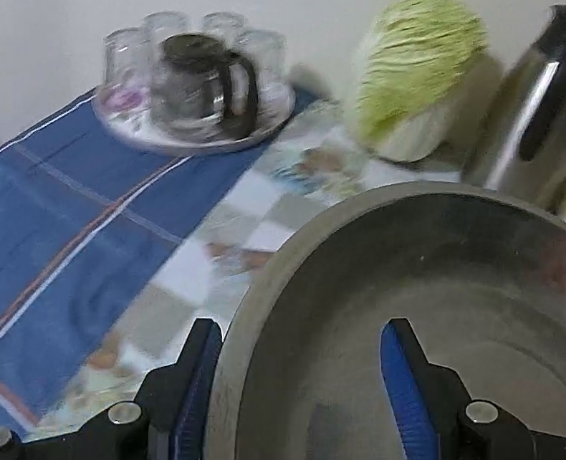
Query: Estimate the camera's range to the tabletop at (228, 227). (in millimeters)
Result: 424
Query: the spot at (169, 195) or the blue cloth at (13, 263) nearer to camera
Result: blue cloth at (13, 263)
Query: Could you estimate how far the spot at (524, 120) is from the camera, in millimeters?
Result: 418
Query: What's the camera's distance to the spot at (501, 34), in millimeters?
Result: 486
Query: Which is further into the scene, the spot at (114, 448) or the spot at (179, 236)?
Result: spot at (179, 236)
